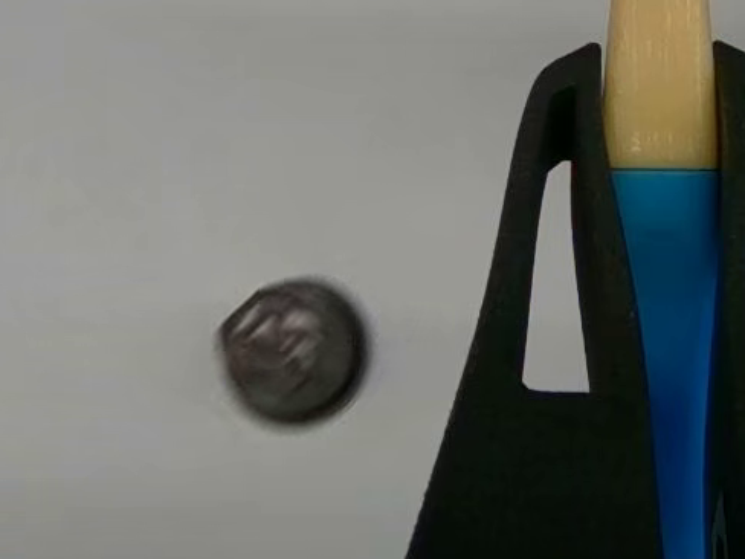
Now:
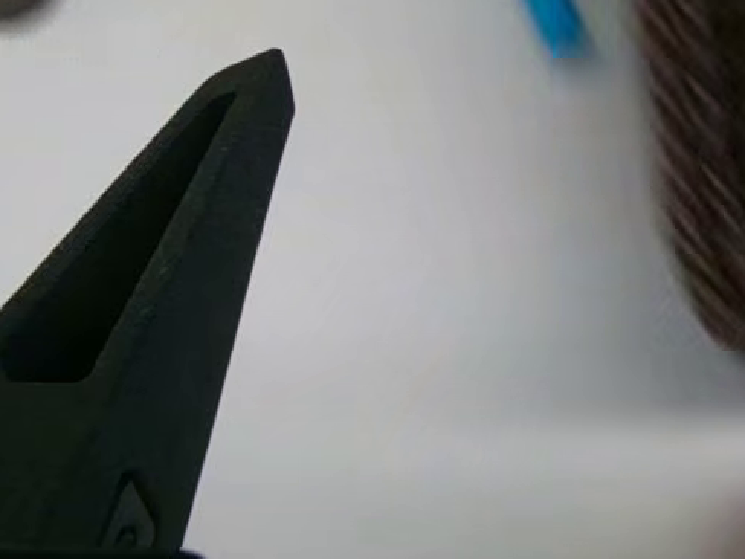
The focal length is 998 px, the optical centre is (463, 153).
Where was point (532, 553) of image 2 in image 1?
out of view
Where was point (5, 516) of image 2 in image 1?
on the gripper
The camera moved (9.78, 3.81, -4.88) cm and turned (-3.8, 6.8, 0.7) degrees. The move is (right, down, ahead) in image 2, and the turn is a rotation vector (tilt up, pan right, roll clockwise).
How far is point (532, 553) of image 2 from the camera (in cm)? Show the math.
Match in image 1: out of view, so can't triangulate
Estimated depth ≈ 36.8 cm
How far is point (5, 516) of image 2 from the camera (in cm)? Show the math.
Match in image 1: it moves with the camera, so can't triangulate
Estimated depth ≈ 6.9 cm
